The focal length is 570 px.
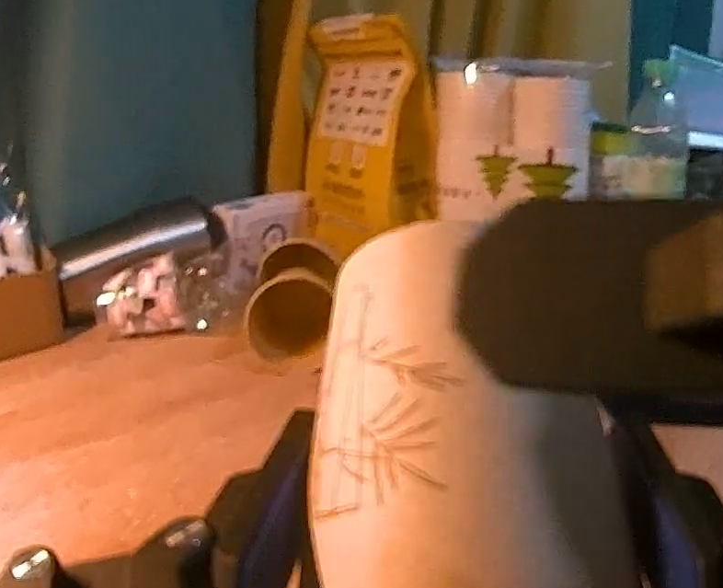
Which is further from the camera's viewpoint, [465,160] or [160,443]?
[465,160]

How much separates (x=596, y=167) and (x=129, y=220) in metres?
0.44

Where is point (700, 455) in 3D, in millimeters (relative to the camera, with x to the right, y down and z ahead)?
(197, 98, 281)

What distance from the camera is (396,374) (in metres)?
0.09

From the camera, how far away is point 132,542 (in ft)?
0.76

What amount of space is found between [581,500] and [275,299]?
1.107ft

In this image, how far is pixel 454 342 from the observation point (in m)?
0.09

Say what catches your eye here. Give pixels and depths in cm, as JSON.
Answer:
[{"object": "pale paper cup", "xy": [469, 472], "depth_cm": 7.7}]

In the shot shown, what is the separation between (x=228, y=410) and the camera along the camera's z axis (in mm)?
347

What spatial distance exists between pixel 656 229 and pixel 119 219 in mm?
528

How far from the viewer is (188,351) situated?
42.7 centimetres

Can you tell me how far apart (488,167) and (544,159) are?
0.05 m

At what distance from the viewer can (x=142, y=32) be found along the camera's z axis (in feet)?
1.50

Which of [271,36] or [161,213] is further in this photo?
[271,36]

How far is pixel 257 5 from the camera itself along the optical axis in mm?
554

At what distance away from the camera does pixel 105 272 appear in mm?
448

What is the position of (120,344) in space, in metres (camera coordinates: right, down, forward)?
(-0.199, 0.041, 0.432)

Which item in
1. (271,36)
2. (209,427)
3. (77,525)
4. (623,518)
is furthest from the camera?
(271,36)
